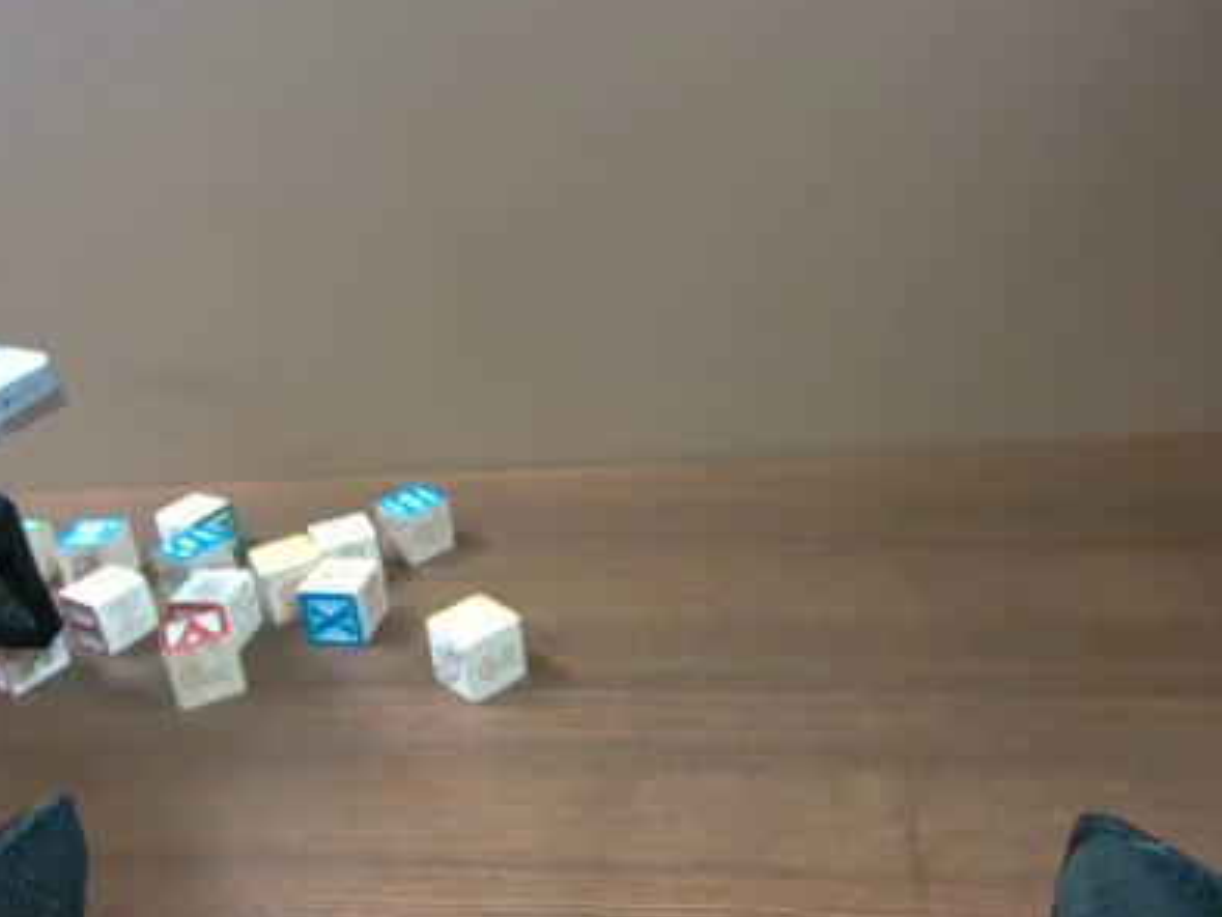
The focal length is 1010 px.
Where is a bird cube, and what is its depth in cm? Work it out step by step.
Location: (107, 601)
Edge pixels: (71, 629), (146, 591)
Span in pixels = √((146 − 71)² + (629 − 591)²) = 84 px
Actual span ≈ 4.1 cm
Distance from the camera = focal length × actual span ÷ span in pixels = 1010 × 4.1 ÷ 84 = 49.3 cm
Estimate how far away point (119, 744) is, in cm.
41.5
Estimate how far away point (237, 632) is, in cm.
46.0
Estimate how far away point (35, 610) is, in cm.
44.7
